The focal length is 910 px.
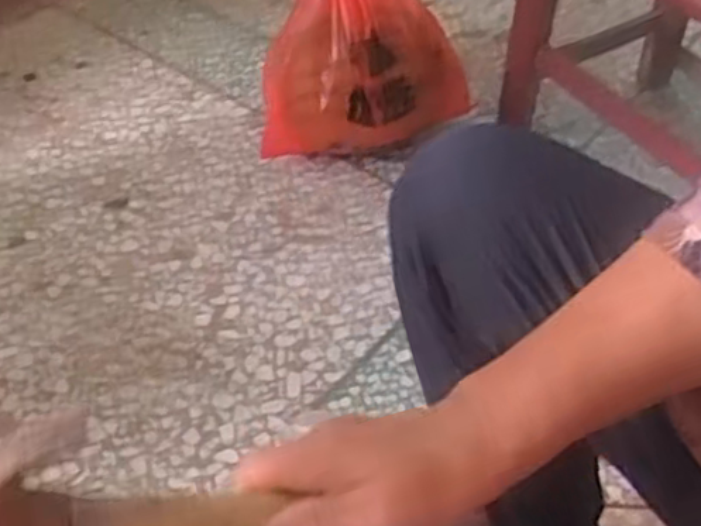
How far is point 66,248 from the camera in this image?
104.2cm

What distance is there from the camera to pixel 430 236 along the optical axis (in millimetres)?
561

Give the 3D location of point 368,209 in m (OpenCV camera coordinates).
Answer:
(0.021, -0.065, 1.100)

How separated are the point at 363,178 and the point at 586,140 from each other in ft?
0.998

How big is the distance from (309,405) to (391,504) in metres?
0.524

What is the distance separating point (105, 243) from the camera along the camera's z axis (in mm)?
1051

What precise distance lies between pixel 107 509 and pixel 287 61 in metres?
0.735

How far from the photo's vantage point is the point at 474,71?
1281 mm

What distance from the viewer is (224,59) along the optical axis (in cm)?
129.9

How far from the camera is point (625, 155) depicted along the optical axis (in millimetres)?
1208

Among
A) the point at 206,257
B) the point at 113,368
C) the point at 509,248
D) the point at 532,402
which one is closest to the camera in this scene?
the point at 532,402

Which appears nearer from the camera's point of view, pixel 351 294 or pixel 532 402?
pixel 532 402

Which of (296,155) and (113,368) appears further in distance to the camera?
(296,155)

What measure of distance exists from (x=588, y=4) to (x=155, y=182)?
29.25 inches

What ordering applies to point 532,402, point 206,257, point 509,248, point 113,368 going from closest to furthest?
point 532,402 → point 509,248 → point 113,368 → point 206,257

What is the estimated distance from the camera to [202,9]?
1.381 metres

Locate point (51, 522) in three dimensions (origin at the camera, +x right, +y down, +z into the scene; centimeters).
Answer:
(-13.1, 11.4, 39.4)

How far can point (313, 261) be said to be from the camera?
41.07 inches

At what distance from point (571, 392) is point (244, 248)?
67.6 centimetres

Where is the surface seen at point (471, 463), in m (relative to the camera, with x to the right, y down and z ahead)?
(0.052, 0.087, 0.409)

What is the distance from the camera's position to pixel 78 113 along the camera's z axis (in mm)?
1198

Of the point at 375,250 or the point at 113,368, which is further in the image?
the point at 375,250

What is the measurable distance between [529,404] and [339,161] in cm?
77.0
